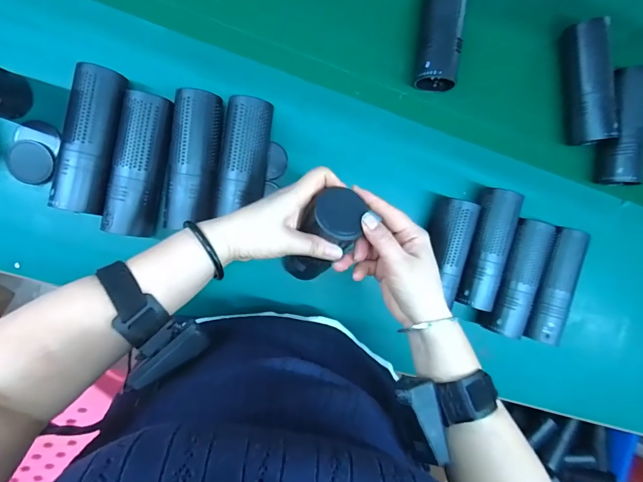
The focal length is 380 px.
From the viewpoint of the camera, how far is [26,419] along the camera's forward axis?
24.8 cm

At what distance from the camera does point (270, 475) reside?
0.548 ft

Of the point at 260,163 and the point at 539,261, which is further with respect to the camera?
the point at 539,261

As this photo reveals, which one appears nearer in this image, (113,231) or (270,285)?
(113,231)

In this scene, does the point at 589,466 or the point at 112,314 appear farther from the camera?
the point at 589,466

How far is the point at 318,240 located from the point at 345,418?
6.11 inches

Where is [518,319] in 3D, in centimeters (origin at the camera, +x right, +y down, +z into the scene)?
(26.9, 10.7, 51.2)

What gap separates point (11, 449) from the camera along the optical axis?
0.23 metres

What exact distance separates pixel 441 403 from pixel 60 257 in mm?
477

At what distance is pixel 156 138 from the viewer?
432 millimetres

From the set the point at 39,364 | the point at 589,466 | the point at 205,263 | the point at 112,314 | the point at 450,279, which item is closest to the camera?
the point at 39,364

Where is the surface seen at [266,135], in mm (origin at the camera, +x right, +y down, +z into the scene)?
(-67, -129, 457)

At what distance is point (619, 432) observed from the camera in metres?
1.05

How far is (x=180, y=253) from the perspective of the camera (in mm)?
318

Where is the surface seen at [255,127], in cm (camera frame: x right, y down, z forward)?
(-7.8, -13.4, 44.0)

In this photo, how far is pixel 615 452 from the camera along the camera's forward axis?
42.93 inches

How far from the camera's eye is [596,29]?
51.6cm

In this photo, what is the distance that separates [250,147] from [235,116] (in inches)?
1.49

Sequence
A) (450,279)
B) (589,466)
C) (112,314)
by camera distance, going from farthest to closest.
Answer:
(589,466), (450,279), (112,314)

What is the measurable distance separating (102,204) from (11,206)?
0.13 meters

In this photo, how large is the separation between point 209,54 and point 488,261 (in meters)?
0.70

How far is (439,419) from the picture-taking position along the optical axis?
1.034ft

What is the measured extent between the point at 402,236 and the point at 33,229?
441 mm
